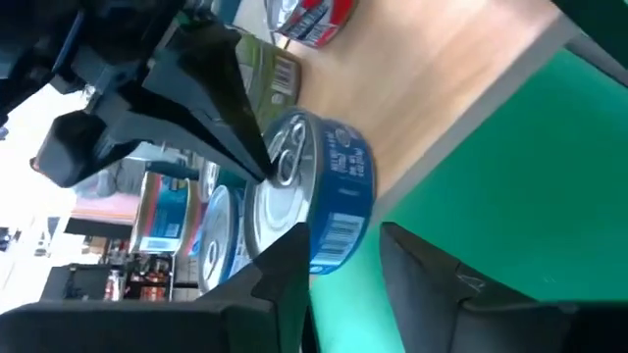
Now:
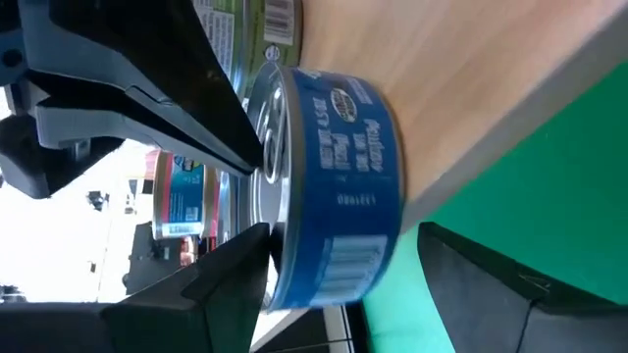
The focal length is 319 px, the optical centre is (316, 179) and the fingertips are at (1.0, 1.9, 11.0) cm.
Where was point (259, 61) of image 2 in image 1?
[267, 102]
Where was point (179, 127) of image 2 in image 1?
[220, 141]
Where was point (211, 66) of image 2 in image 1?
[246, 103]
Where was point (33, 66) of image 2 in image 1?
[146, 85]
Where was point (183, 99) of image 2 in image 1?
[232, 119]
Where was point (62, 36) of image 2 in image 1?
[173, 72]
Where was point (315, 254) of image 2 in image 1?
[323, 222]
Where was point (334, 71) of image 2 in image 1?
[329, 117]
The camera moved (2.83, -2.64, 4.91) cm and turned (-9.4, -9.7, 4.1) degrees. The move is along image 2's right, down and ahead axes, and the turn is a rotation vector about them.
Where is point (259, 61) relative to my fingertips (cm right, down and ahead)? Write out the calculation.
In image 1: (267, 102)
Lens distortion: small
Without the rotation = (267, 102) rotated by (9.4, 9.7, -4.1) degrees = (313, 47)
Disparity in x = 313 - 259 = 54 px
Pixels from centre = 313 - 316 = -3 px
Depth = (focal length · move right - pixels from centre · move ahead) / disparity = (319 · 2.83 - (-3) · 4.91) / 54 = (902.77 - (-14.73)) / 54 = 917.5 / 54 = 17.0 cm
Right of the camera = (x - centre x) · depth / focal length = (259 - 316) · 17.0 / 319 = -3.0 cm
Down from the camera = (y - centre y) · depth / focal length = (61 - 179) · 17.0 / 319 = -6.3 cm
From the fingertips = (right, down, depth) - fingertips = (-3.0, -6.3, 17.0) - (1.0, 1.9, 11.0) = (-4.0, -8.2, 6.0) cm
Would the fingertips close on that exact spot? no
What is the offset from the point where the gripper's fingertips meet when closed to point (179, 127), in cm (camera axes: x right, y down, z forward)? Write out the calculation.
In image 1: (220, 141)
Lens distortion: small
Without the rotation = (220, 141) rotated by (9.4, 9.7, -4.1) degrees = (270, 94)
Disparity in x = 270 - 179 = 91 px
Pixels from centre = 270 - 316 = -46 px
Depth = (focal length · move right - pixels from centre · move ahead) / disparity = (319 · 2.83 - (-46) · 4.91) / 91 = (902.77 - (-225.86)) / 91 = 1128.63 / 91 = 12.4 cm
Right of the camera = (x - centre x) · depth / focal length = (179 - 316) · 12.4 / 319 = -5.3 cm
Down from the camera = (y - centre y) · depth / focal length = (127 - 179) · 12.4 / 319 = -2.0 cm
From the fingertips = (right, down, depth) - fingertips = (-5.3, -2.0, 12.4) - (1.0, 1.9, 11.0) = (-6.3, -3.9, 1.4) cm
Would the fingertips close on that exact spot? no
